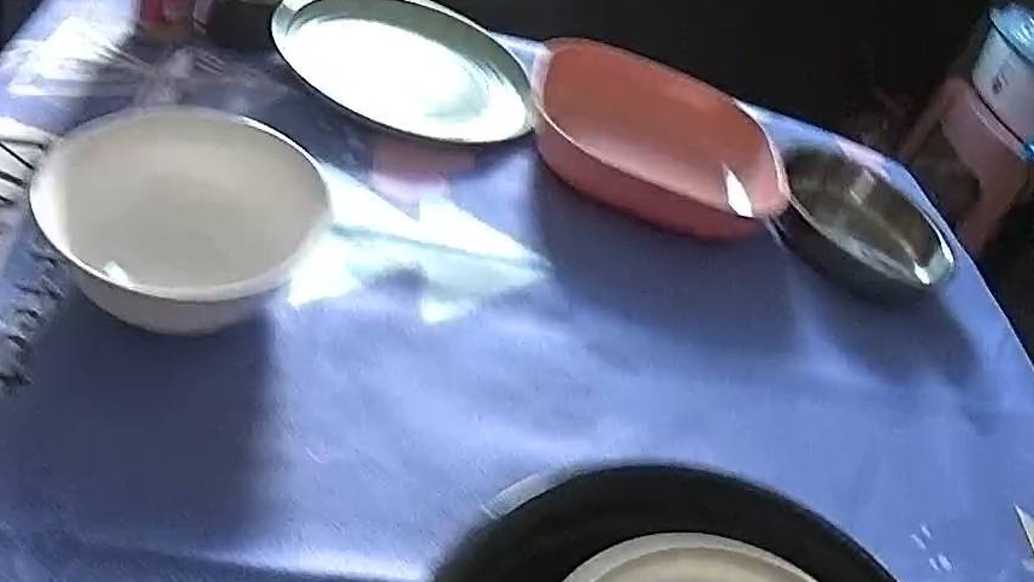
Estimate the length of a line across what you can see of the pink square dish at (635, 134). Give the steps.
Physical size ≈ 14.2 cm
Opposite edges: (536, 94), (787, 198)
Apparent size = √((787 - 536)² + (198 - 94)²) = 272 px
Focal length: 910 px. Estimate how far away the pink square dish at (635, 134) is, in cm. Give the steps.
Distance = focal length · physical size / apparent size = 910 · 14.2 / 272 = 47.5 cm
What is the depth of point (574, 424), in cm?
33.2
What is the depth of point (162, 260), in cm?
31.0
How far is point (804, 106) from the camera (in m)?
1.598
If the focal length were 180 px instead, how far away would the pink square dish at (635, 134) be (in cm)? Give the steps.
Distance = focal length · physical size / apparent size = 180 · 14.2 / 272 = 9.4 cm
